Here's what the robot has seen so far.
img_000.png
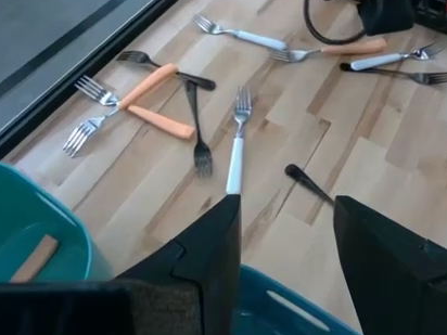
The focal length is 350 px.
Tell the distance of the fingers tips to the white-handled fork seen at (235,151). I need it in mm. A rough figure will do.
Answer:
About 375mm
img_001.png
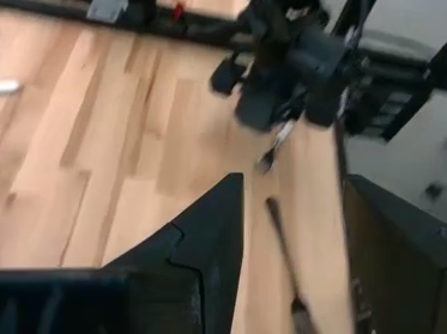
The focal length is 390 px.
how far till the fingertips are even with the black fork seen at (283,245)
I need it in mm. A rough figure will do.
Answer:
About 344mm
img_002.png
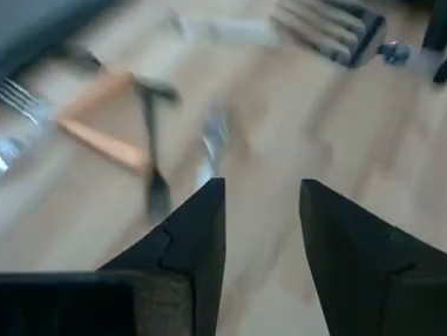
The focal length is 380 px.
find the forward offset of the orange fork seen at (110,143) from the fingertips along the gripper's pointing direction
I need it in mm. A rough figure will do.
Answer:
About 273mm
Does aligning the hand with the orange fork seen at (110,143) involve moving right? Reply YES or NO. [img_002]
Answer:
NO
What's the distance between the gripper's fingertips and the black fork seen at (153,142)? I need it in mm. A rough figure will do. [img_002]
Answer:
About 318mm
